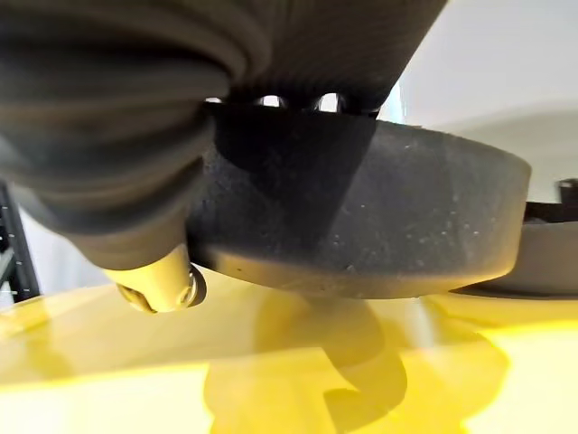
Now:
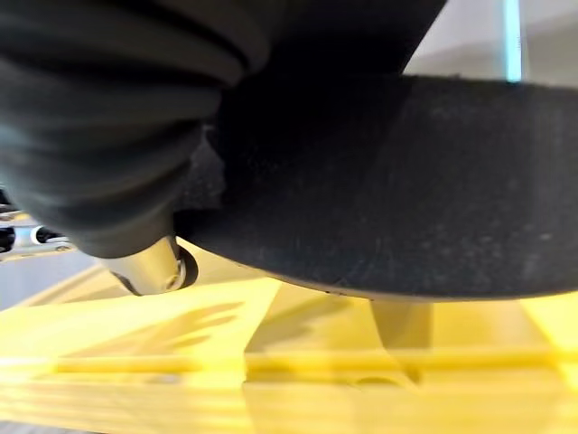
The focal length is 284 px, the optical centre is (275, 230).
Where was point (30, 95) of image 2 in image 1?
on the gripper
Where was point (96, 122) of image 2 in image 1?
on the gripper
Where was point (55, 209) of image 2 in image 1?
on the gripper
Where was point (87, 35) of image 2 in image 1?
on the gripper
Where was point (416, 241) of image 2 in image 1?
moved
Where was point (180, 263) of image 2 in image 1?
on the gripper
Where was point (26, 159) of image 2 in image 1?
on the gripper
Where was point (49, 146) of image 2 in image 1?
on the gripper
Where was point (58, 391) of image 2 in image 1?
out of view
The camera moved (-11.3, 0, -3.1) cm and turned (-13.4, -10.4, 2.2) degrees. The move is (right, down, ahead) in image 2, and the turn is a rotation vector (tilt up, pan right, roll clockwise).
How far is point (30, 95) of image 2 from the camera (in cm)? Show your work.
Match in image 1: it moves with the camera, so can't triangulate
Estimated depth ≈ 4.6 cm
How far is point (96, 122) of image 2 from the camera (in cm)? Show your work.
Match in image 1: it moves with the camera, so can't triangulate
Estimated depth ≈ 5.3 cm
